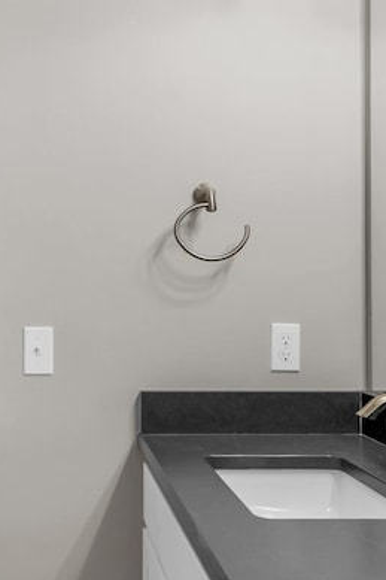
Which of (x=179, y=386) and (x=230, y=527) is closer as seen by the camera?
(x=230, y=527)

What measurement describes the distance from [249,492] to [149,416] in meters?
0.38

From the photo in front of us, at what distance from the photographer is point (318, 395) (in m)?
2.43

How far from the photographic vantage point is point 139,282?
7.77 ft

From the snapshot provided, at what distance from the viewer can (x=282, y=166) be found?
95.0 inches

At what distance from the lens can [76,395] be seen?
236 centimetres

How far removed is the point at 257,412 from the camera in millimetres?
2402

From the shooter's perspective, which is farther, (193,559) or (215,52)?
(215,52)

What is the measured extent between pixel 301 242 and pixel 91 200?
522mm

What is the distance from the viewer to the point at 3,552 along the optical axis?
2.35 meters

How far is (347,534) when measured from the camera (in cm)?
154

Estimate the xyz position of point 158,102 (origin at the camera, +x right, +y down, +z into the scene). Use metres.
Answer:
(-0.08, -0.45, 2.35)

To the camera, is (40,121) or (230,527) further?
(40,121)

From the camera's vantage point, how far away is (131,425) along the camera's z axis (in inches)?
93.9

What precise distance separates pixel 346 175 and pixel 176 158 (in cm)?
42

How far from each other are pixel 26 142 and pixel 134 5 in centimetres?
42

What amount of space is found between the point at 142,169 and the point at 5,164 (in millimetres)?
326

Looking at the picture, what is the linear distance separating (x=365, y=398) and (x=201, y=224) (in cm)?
57

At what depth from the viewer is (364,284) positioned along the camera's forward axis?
2.46 metres

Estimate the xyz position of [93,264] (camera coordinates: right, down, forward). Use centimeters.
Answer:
(-24, -6, 234)

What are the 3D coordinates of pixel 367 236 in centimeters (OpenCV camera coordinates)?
(42, -13, 245)
